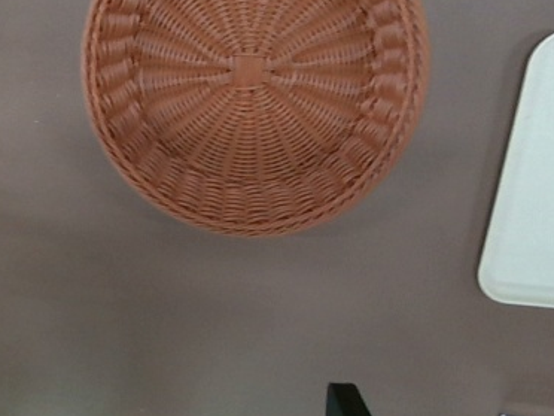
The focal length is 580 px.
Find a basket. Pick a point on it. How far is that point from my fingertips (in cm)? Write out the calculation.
Where the fingertips would meet: pixel (160, 391), depth ≈ 16.3 cm
Basket: pixel (256, 38), depth ≈ 52.4 cm
Forward = object depth - fingertip depth = 52.4 - 16.3 = 36.1 cm
Right of the fingertips ≈ 6.0 cm
Down from the fingertips ≈ -20.5 cm
Total distance = √(forward² + right² + down²) = √(36.1² + 6.0² + (-20.5)²) = 41.9 cm
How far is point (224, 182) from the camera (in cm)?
56.7
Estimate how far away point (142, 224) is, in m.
0.608
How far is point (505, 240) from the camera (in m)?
0.565
